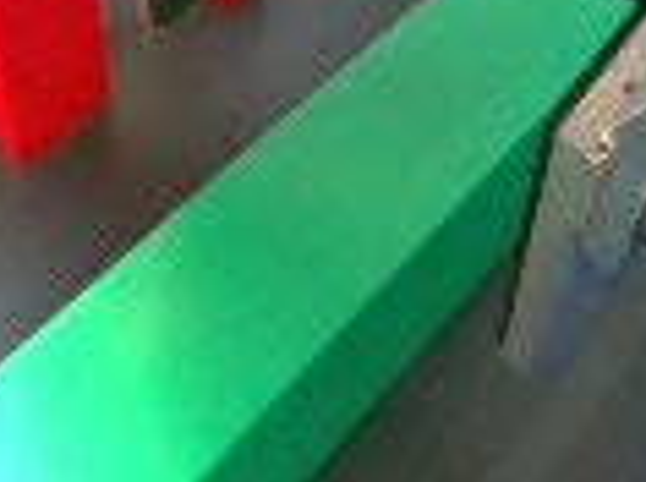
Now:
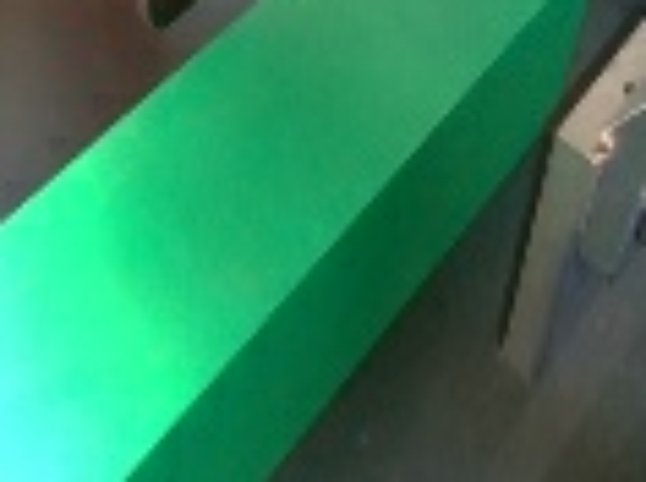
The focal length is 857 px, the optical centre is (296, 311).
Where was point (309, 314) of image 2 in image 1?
[396, 295]
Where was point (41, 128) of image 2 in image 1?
[173, 134]
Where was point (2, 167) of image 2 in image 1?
[143, 164]
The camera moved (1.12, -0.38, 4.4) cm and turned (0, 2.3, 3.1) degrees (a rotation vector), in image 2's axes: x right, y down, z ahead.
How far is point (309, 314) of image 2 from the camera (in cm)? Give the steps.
In image 1: (396, 295)
Lens distortion: small
Without the rotation = (396, 295) rotated by (0, -2.3, -3.1) degrees = (360, 291)
Parallax in x = 360 - 309 = 51 px
Pixels from centre = 360 - 296 = 64 px
Depth = (focal length * move right - pixels from centre * move ahead) / parallax = (857 * 1.12 - 64 * 4.4) / 51 = (959.84 - 281.6) / 51 = 678.24 / 51 = 13.3 cm
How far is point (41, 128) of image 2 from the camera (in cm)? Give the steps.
In image 1: (173, 134)
Lens distortion: small, but non-square pixels can throw off triangulation
Depth by eye ~ 18.6 cm
